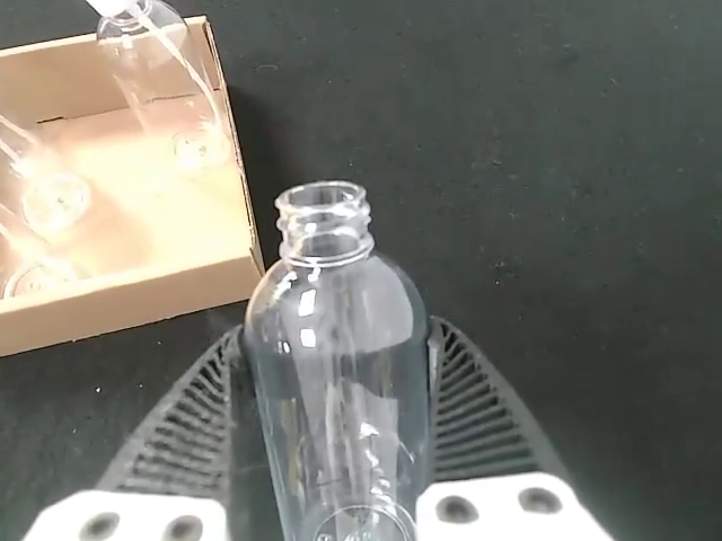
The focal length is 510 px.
Q1. What's the distance between the spot at pixel (289, 134) and the spot at pixel (494, 268)? Report lengths in millimeters.
A1. approximately 146 millimeters

Q2. Checking: how far is the spot at pixel (604, 159) from the spot at pixel (521, 233)? Report lengths in millimeters.
A2. approximately 71 millimeters

Q3. the depth at the spot at pixel (604, 159)? Report lengths in millimeters.
A3. approximately 298 millimeters

Q4. Estimate depth: the spot at pixel (686, 246). Report lengths in millimeters.
A4. approximately 275 millimeters

